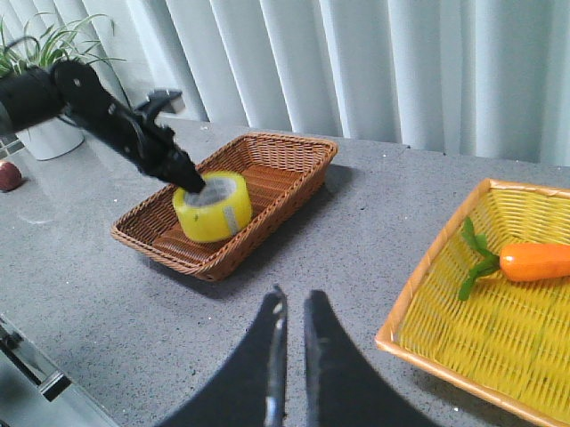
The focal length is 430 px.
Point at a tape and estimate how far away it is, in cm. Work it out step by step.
Location: (212, 215)
Opposite edges: (178, 218), (247, 195)
Size in the image = √((247 - 178)² + (218 - 195)²) = 73 px
True size ≈ 10.7 cm
Distance from the camera = focal length · true size / size in the image = 430 · 10.7 / 73 = 63.0 cm
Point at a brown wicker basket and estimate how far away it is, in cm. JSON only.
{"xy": [281, 166], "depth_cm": 81.0}
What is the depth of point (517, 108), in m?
0.671
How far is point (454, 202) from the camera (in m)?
0.637
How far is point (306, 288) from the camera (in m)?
0.565
